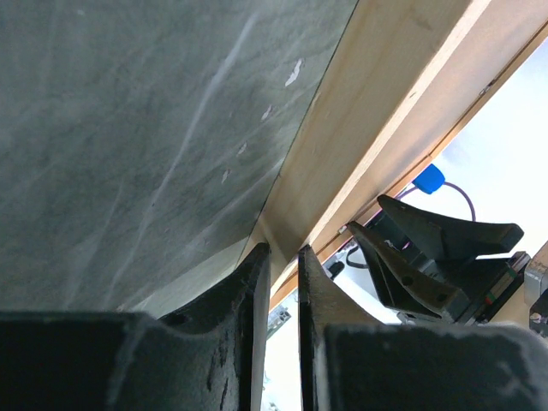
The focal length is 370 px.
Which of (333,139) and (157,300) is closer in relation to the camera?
(333,139)

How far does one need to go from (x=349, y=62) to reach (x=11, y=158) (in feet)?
0.234

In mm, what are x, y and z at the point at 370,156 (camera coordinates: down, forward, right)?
(-14, 102, 27)

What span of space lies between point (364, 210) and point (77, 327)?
31.8 centimetres

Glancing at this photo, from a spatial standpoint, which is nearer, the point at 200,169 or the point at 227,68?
the point at 227,68

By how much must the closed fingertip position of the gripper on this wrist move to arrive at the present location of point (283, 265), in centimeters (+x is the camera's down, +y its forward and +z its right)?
(0.6, 0.1, 0.0)

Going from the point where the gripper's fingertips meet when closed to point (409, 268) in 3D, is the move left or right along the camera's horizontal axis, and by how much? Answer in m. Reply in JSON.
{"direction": "right", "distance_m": 0.097}

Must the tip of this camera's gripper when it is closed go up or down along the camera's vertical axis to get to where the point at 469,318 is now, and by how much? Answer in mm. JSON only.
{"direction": "down", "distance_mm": 55}

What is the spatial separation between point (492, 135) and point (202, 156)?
2.653 ft

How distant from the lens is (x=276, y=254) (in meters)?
0.150

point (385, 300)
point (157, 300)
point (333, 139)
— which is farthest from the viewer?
point (385, 300)

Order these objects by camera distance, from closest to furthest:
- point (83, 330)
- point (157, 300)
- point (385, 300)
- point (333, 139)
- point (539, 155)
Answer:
point (83, 330)
point (333, 139)
point (157, 300)
point (385, 300)
point (539, 155)

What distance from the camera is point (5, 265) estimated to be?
0.199ft

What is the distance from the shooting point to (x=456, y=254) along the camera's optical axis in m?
0.283

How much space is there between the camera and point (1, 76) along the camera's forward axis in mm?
39

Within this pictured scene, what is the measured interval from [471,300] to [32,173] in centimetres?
25.3

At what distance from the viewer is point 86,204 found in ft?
0.209

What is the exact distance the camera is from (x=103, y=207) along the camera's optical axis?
68mm

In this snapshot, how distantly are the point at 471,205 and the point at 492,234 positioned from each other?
0.630 metres

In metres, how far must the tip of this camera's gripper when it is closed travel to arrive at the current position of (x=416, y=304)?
0.169

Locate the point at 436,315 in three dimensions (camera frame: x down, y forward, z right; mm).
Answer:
(75, 244, 111)

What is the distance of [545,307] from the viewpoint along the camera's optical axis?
184 mm

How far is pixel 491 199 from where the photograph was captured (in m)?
0.778

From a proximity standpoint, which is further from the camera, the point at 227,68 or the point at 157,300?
the point at 157,300

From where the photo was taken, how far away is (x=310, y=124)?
0.348ft

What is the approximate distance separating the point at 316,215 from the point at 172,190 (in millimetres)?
56

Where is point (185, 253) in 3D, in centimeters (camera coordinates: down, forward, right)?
(1.5, 11.7, -2.7)
